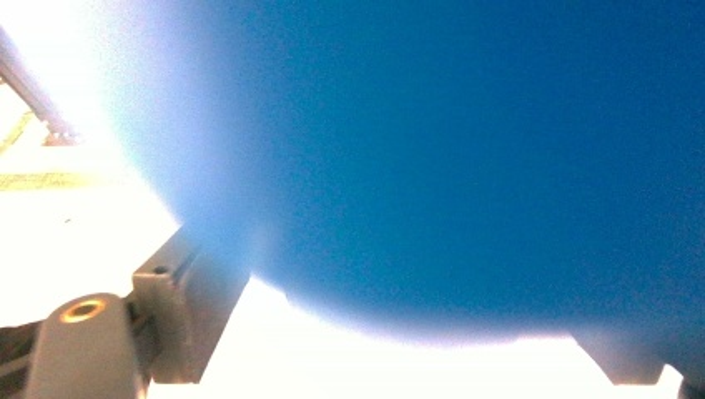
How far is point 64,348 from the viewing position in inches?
2.08

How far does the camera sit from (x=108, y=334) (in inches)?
2.18

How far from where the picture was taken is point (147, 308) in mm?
66

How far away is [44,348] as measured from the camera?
5.3 centimetres

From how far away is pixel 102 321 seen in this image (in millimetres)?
58

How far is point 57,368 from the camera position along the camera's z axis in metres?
0.050

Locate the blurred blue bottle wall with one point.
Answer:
(458, 150)

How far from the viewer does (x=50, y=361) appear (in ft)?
0.167
